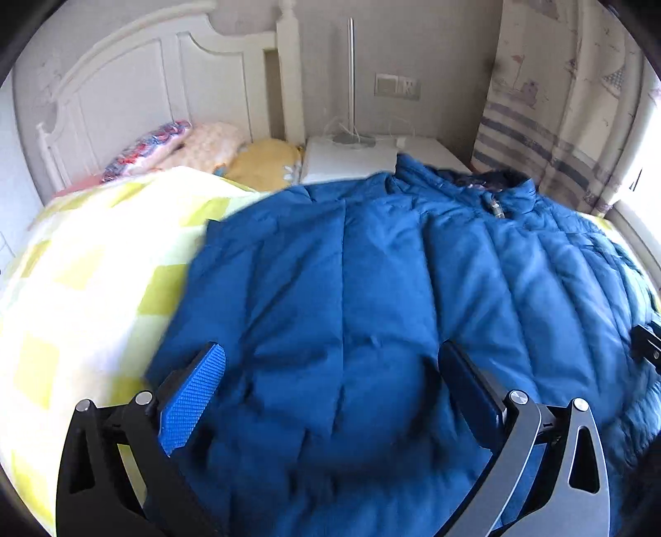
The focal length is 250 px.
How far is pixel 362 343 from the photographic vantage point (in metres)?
0.10

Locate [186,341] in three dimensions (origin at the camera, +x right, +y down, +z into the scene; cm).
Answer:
(-6.8, 3.1, 10.2)

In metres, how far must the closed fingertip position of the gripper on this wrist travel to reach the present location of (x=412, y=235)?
0.08

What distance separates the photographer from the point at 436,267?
0.13 m

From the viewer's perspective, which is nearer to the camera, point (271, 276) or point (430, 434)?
point (430, 434)

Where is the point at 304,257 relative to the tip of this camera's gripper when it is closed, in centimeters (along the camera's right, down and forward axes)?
(-1.4, -4.4, 0.1)

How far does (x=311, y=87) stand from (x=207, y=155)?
447 millimetres

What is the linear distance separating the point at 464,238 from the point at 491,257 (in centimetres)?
2.1

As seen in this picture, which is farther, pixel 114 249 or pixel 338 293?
pixel 114 249

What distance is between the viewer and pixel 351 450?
7.9cm

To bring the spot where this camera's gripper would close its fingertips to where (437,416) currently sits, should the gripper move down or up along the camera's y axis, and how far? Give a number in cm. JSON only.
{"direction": "down", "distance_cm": 2.3}

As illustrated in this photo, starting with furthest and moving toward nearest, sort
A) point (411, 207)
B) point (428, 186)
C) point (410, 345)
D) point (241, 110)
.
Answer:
point (241, 110), point (428, 186), point (411, 207), point (410, 345)

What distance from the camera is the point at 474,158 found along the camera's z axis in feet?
2.20

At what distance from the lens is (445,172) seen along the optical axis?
0.842 ft

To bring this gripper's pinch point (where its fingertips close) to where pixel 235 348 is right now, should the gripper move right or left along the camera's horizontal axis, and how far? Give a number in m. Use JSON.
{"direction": "left", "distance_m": 0.043}

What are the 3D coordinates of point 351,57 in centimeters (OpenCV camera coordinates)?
(6.6, -75.7, 64.0)

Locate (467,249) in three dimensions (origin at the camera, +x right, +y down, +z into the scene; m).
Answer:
(0.080, -0.015, 0.135)

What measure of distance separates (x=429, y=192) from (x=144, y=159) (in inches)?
27.89

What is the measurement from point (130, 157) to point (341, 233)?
30.11 inches

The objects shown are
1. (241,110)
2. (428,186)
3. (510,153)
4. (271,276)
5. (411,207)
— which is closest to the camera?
(271,276)

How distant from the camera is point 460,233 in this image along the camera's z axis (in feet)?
0.48

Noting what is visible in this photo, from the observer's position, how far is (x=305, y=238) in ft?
0.47

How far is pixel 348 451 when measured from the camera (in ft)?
0.26

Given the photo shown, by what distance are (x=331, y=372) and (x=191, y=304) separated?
7.9 centimetres

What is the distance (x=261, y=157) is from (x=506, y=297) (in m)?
0.77

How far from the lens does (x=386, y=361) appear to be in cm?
9.9

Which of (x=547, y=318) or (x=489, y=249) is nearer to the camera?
(x=547, y=318)
